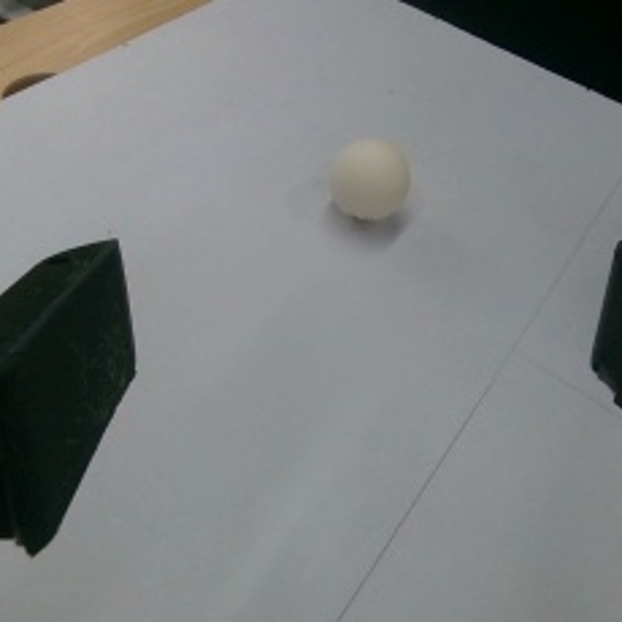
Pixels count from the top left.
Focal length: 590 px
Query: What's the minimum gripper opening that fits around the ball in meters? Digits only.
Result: 0.039
